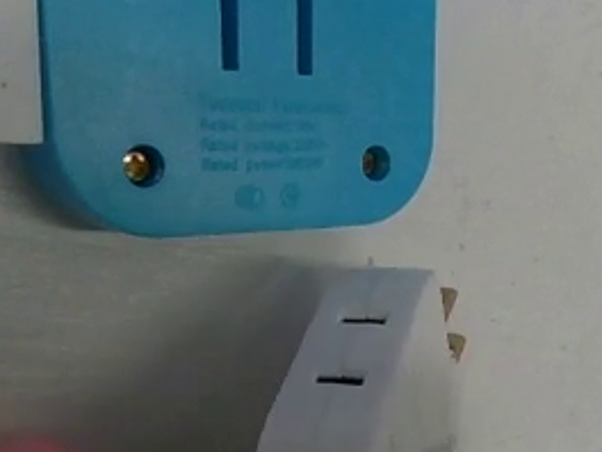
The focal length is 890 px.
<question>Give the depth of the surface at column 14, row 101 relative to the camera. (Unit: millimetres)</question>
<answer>Its depth is about 109 mm.</answer>
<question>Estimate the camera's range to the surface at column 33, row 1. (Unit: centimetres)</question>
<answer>That's 11.1 cm.</answer>
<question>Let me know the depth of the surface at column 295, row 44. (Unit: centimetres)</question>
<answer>Maybe 14.3 cm.</answer>
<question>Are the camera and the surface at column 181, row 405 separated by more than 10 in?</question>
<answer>no</answer>
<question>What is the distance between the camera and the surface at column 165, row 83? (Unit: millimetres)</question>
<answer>It's about 133 mm away.</answer>
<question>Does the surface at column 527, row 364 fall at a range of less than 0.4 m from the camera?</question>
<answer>yes</answer>
